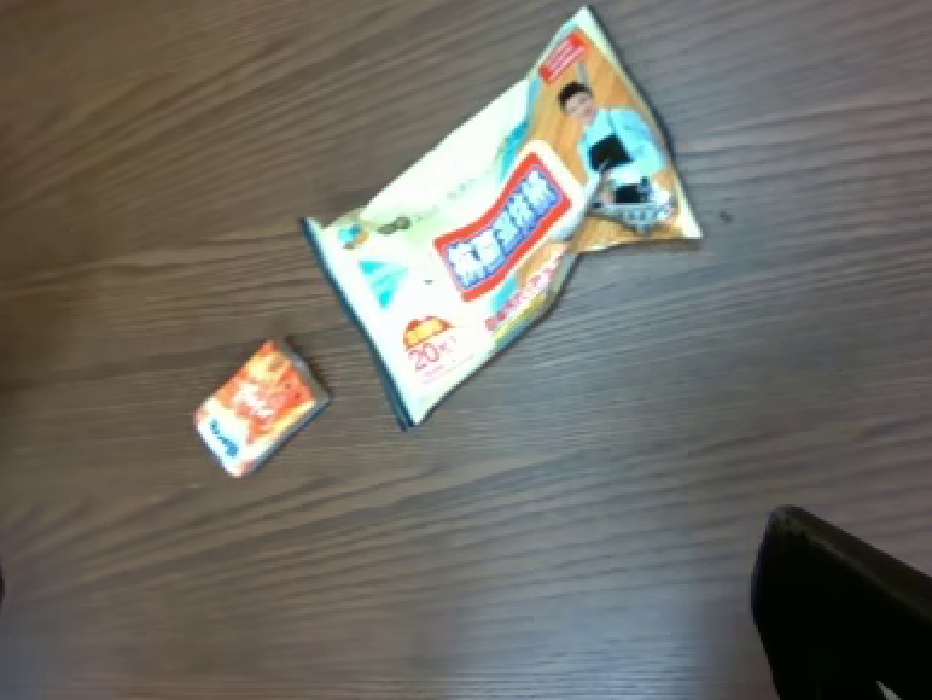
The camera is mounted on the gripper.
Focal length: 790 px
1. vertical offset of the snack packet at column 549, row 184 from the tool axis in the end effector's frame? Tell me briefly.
Move the gripper 2.4 in down.
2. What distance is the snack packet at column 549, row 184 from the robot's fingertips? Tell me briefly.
I estimate 13.1 in.
